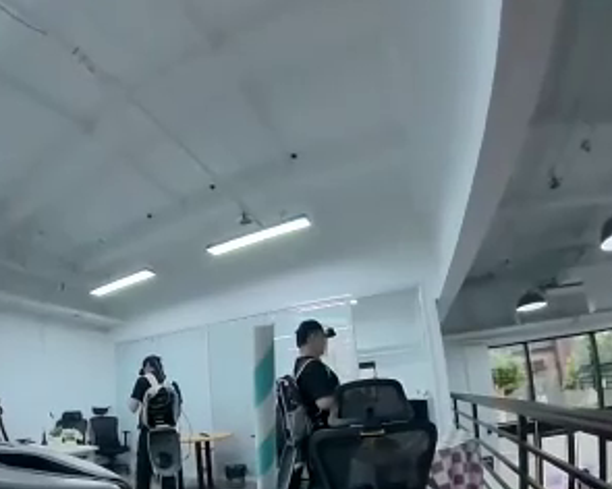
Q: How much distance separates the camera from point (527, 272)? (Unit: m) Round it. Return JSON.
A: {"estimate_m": 5.6}
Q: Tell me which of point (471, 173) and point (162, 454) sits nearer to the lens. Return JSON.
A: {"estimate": "point (471, 173)"}
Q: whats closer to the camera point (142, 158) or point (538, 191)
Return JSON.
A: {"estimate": "point (142, 158)"}
